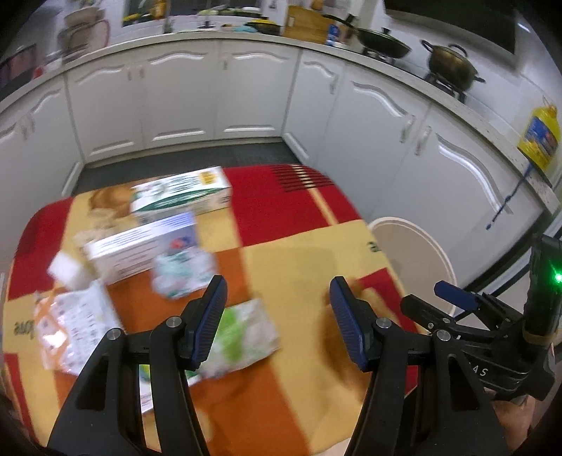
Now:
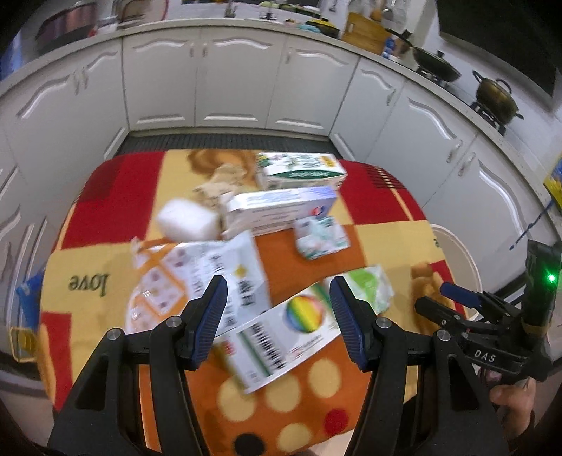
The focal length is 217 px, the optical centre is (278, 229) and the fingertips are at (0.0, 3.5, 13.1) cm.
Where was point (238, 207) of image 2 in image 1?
[94, 255]
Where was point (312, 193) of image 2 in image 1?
[164, 225]
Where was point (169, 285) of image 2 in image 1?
[55, 330]
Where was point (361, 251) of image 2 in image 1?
[245, 280]
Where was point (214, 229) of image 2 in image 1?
[84, 278]
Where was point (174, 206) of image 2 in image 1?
[57, 259]
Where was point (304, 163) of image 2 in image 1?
[175, 187]
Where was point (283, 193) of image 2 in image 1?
[134, 232]
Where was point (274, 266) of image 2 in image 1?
[142, 307]
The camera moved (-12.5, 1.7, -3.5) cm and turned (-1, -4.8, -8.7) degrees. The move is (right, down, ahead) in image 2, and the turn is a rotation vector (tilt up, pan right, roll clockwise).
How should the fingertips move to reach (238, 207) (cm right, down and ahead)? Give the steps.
Match in image 1: (94, 255)
Lens distortion: too large to triangulate
Depth by eye: about 19.8 cm
Right of the camera = (x - centre x) * depth / focal length = (238 - 278) * 19.8 / 217 = -3.6 cm
Down from the camera = (y - centre y) * depth / focal length = (207 - 229) * 19.8 / 217 = -2.0 cm
Offset = (right, down, depth) - fingertips = (-3.6, -2.0, 19.8) - (0.0, 3.5, 13.1) = (-3.6, -5.5, 6.7) cm
Would closing now pinch that exact spot? no
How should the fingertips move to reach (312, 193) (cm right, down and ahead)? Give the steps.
Match in image 1: (164, 225)
Lens distortion: too large to triangulate
Depth by eye: about 22.6 cm
Right of the camera: about 3.6 cm
Down from the camera: about -3.9 cm
Offset = (right, down, depth) - fingertips = (3.6, -3.9, 22.6) - (0.0, 3.5, 13.1) = (3.6, -7.4, 9.5) cm
Would closing now pinch that exact spot? no
